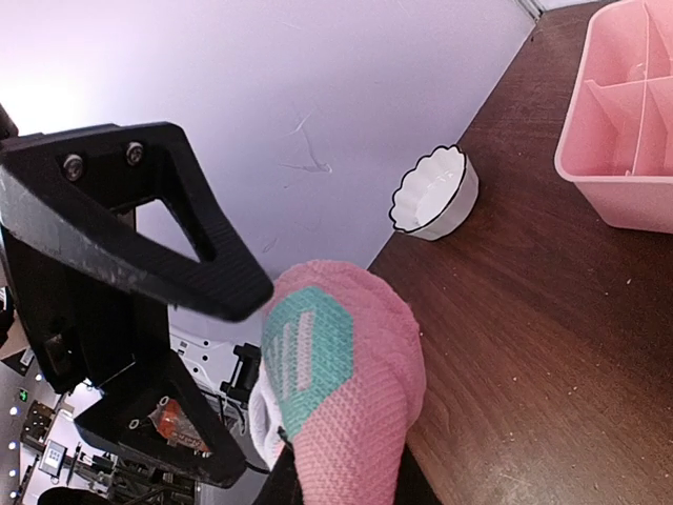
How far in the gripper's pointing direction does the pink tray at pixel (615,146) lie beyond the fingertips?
22.5 cm
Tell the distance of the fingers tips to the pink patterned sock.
3.5 cm
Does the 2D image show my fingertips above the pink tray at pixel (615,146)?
no
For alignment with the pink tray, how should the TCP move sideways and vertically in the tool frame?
26.7 cm to the right and 7.3 cm up
